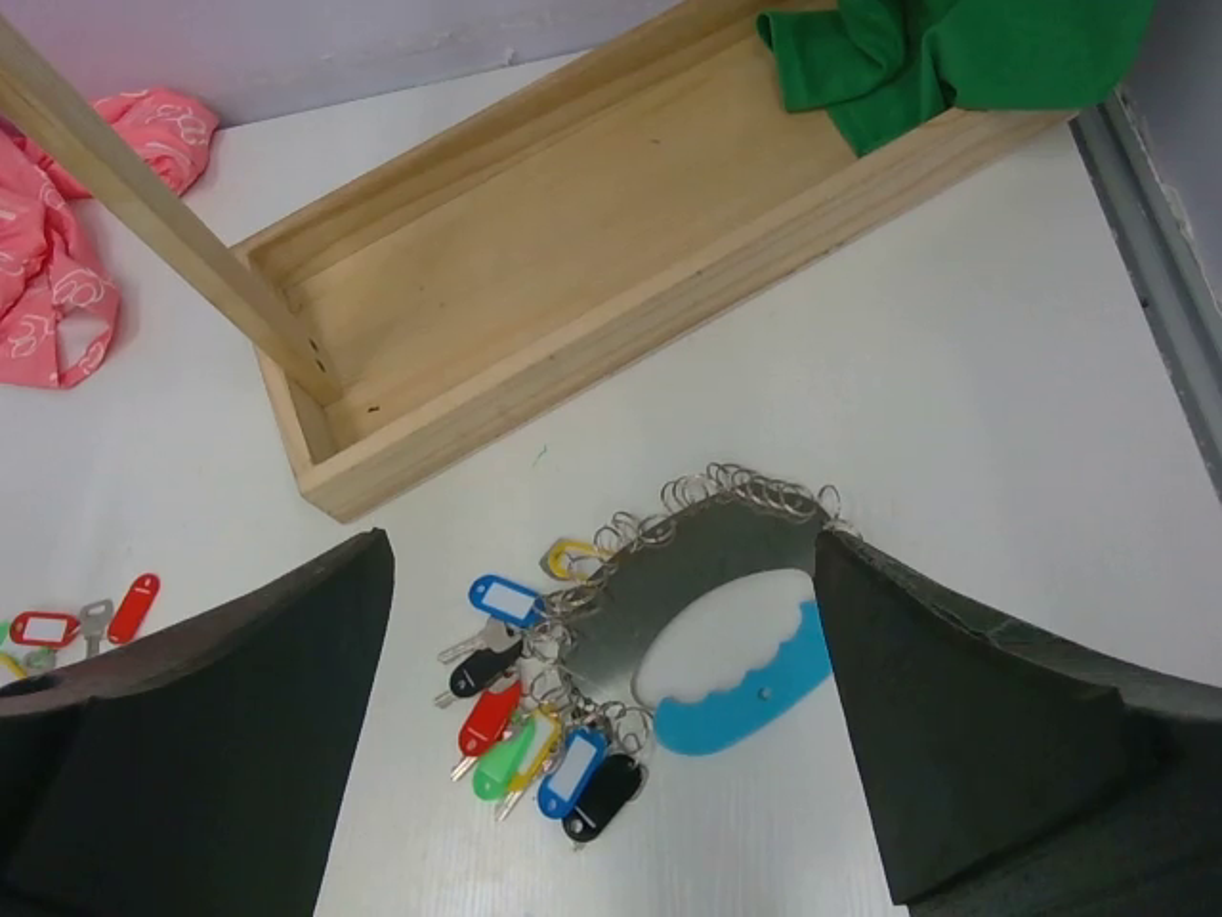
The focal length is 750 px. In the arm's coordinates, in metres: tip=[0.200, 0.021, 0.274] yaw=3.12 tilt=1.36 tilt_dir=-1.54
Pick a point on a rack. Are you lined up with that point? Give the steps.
Rack: pixel (575, 251)
Spot straight below the gripper: (722, 719)
Error right in the image: about -0.084 m
Error up in the image: about 0.325 m
Image right, in the arm's axes = (cos(yaw), sin(yaw)) = (cos(3.12), sin(3.12)) = (-1.000, 0.022)
Image up, in the arm's axes = (-sin(yaw), cos(yaw)) = (-0.022, -1.000)
Move = error right * image right + error up * image up = -0.084 * (-1.000, 0.022) + 0.325 * (-0.022, -1.000) = (0.077, -0.327) m
Target = tip + move = (0.200, 0.021) + (0.077, -0.327) = (0.277, -0.306) m
Distance to move = sqrt(0.077^2 + (-0.327)^2) = 0.336 m
Lined up (within 0.02 m)? 0.336 >= 0.02, so no
